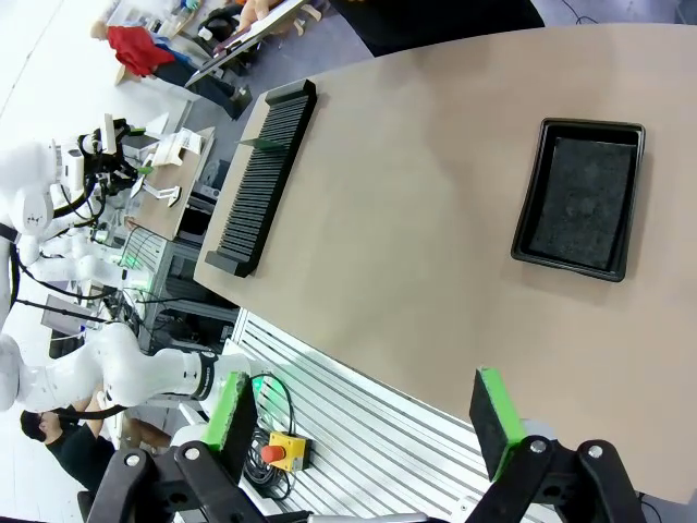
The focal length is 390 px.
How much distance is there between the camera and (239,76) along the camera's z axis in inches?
146.94

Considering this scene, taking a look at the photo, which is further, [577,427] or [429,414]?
[429,414]

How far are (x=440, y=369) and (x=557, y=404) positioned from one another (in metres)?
0.160

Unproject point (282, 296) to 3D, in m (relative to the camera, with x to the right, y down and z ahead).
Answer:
(-0.131, 0.055, 0.756)

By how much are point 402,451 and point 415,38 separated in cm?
79.8

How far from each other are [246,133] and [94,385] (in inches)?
31.02

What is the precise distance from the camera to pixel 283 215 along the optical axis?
83.0 centimetres

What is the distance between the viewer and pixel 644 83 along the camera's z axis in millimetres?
360

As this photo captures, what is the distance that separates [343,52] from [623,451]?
285.0cm

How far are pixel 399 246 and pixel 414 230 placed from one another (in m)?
0.035

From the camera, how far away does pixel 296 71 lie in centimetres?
292.8

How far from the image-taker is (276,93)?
935 mm

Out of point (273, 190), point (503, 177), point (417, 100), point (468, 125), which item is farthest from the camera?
point (273, 190)

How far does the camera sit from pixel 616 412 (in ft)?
1.050

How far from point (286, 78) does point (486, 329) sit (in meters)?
3.146

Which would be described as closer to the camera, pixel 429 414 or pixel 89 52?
pixel 429 414

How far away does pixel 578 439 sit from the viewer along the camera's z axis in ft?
1.114

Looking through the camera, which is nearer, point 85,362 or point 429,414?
point 429,414

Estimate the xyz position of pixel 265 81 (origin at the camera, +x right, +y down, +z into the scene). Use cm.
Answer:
(-78.9, -174.6, 331.7)

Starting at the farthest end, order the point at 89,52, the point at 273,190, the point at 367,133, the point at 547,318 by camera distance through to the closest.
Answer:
the point at 89,52 > the point at 273,190 > the point at 367,133 > the point at 547,318

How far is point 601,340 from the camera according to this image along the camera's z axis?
13.94 inches

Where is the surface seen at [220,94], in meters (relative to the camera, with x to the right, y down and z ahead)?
(-1.197, -1.614, 3.255)

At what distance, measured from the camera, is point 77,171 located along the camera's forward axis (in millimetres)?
562
